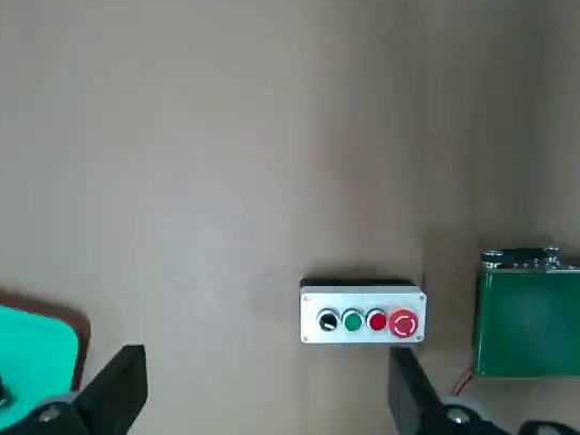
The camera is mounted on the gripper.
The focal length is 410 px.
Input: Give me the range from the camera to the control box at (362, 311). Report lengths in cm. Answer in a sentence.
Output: From the lens, the control box at (362, 311) is about 55.7 cm away.
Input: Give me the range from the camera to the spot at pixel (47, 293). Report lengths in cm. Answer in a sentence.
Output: From the lens, the spot at pixel (47, 293) is about 62.1 cm away.
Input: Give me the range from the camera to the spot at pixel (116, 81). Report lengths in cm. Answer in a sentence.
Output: From the lens, the spot at pixel (116, 81) is about 57.8 cm away.
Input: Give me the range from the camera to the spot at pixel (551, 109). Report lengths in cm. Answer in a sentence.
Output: From the lens, the spot at pixel (551, 109) is about 58.7 cm away.
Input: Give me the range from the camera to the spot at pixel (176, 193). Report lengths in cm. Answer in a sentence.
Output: From the lens, the spot at pixel (176, 193) is about 60.1 cm away.
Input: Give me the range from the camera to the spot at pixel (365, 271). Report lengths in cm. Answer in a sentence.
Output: From the lens, the spot at pixel (365, 271) is about 62.0 cm away.
